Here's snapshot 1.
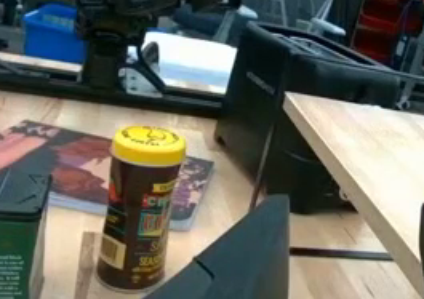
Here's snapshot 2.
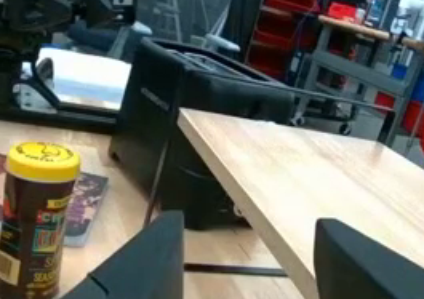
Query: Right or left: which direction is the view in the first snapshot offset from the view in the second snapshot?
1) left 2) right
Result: 1) left
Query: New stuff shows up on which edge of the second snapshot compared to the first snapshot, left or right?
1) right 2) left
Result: 1) right
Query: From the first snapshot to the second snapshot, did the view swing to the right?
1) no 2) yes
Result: 2) yes
